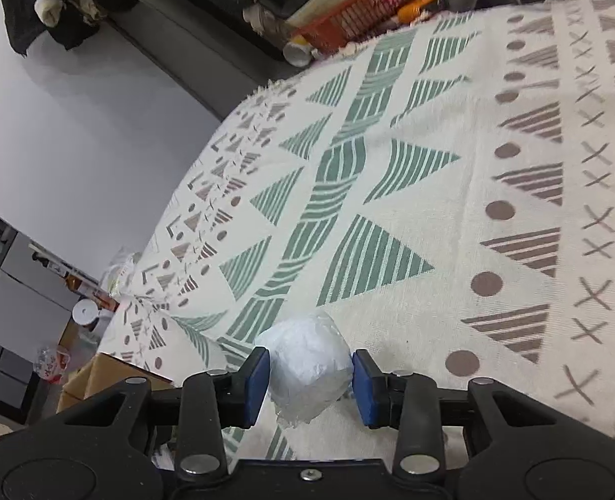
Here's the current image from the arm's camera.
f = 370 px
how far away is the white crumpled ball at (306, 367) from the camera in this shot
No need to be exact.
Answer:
about 13 cm
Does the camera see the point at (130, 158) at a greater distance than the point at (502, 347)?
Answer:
yes
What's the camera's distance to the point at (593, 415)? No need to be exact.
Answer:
about 11 cm
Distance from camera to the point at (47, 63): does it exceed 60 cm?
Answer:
yes
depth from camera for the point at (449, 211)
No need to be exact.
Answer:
about 22 cm
